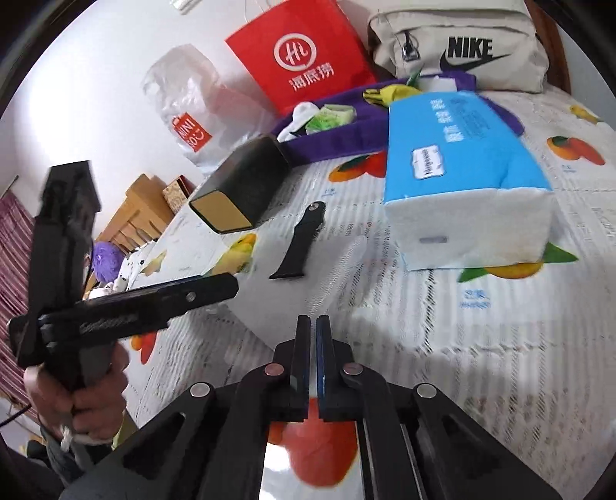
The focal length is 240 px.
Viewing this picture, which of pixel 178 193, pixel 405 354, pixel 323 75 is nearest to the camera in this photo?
pixel 405 354

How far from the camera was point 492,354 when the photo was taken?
83 mm

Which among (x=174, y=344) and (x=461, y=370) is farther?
(x=174, y=344)

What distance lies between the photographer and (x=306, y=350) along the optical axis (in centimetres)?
9.1

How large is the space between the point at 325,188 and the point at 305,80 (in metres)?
0.319

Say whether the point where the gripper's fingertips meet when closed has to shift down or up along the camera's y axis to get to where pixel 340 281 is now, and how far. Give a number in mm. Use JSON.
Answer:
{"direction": "up", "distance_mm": 24}

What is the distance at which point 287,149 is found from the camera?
29.0 centimetres

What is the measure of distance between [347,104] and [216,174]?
28.7 centimetres

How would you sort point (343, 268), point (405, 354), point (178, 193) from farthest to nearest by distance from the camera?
point (178, 193) → point (343, 268) → point (405, 354)

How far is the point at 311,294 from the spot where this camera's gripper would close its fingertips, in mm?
35

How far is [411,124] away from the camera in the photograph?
13.1 centimetres

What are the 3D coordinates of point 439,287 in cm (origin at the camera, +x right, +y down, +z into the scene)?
(7.0, 1.4, 11.9)

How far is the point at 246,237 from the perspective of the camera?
10.06 inches

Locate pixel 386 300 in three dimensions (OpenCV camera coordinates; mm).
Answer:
(42, 22, 131)

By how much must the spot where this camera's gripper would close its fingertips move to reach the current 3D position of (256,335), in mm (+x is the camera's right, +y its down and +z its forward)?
(-41, 16, 31)

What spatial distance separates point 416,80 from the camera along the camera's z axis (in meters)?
0.198

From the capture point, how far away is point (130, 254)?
4.279 ft

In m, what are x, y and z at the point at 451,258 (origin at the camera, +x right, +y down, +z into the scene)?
(0.075, -0.002, 0.114)

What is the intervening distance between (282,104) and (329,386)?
537 millimetres

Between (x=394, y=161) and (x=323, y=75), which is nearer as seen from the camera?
(x=394, y=161)

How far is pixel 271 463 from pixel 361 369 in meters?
0.088

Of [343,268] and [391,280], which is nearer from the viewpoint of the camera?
[391,280]

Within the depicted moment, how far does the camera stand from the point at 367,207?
7.51 inches

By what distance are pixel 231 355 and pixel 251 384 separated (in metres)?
0.105

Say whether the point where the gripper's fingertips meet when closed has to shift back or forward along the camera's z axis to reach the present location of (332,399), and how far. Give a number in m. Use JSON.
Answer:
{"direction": "back", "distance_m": 0.062}

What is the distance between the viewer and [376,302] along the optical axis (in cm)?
13.3

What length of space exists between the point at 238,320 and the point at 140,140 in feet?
3.187
